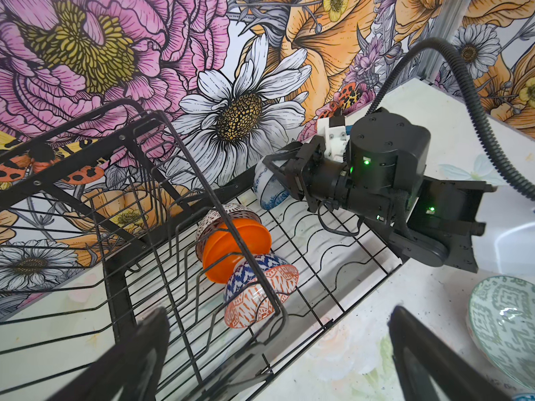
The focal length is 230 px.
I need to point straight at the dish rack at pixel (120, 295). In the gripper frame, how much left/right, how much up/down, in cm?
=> Move the gripper 26.3 cm left and 22.4 cm down.
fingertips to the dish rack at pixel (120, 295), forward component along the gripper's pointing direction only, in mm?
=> Something like 207 mm.
